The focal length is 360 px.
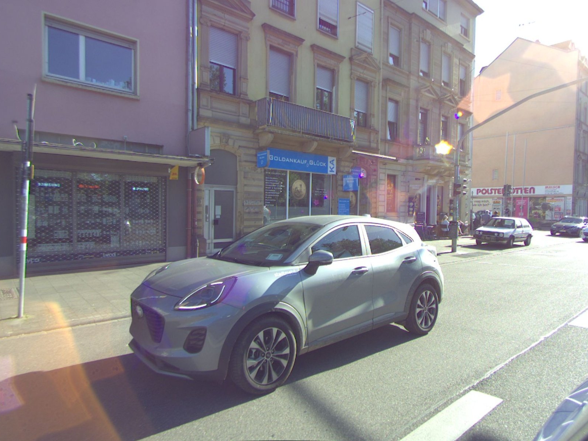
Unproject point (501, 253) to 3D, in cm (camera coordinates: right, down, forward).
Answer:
(832, 127, 1490)

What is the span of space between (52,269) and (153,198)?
120 inches

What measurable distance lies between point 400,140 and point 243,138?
9.38 metres

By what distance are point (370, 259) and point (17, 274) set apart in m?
8.38

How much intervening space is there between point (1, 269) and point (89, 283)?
2579mm

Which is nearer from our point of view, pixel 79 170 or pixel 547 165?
pixel 79 170

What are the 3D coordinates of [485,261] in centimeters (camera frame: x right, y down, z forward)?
(646, 133, 1249)

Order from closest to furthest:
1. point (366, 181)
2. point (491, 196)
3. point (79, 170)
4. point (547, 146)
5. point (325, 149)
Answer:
point (79, 170) → point (325, 149) → point (366, 181) → point (547, 146) → point (491, 196)

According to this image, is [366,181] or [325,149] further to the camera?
[366,181]

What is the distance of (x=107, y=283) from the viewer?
7615 millimetres

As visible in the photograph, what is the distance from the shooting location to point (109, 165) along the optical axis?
30.9ft

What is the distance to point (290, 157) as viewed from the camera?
545 inches

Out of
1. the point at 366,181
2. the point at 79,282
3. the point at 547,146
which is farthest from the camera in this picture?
the point at 547,146

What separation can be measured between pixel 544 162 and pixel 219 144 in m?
45.3

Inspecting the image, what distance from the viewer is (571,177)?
41717mm

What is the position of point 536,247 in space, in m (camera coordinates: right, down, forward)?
(11.48, 1.22, 17.60)

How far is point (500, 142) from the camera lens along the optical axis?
47.8 m

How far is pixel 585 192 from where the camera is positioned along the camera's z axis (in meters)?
43.3

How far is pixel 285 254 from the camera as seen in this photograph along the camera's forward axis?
377 cm

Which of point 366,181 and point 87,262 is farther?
point 366,181

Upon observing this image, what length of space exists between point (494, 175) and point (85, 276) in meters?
51.4

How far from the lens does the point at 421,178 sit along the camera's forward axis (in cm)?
1893

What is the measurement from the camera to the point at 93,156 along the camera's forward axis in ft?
30.0
